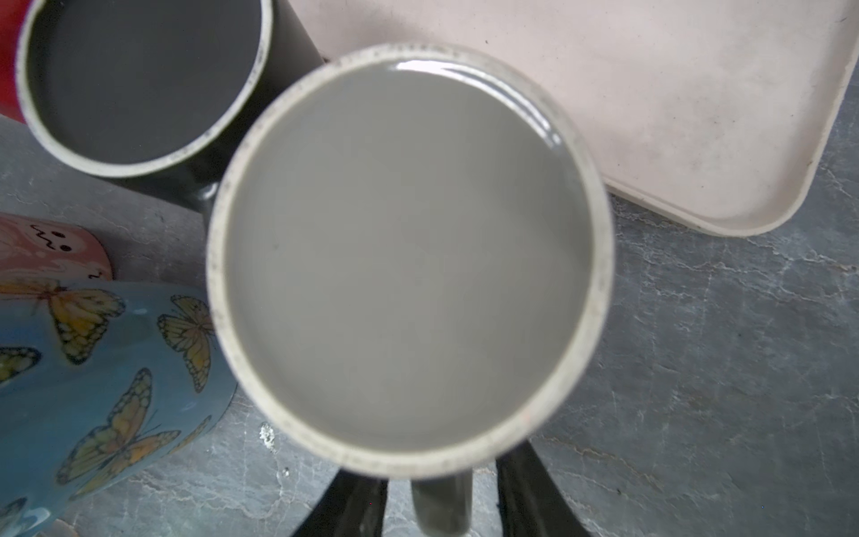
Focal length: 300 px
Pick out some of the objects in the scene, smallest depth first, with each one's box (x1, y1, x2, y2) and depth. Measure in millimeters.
black mug: [16, 0, 323, 214]; 86 mm
beige tray: [291, 0, 859, 236]; 158 mm

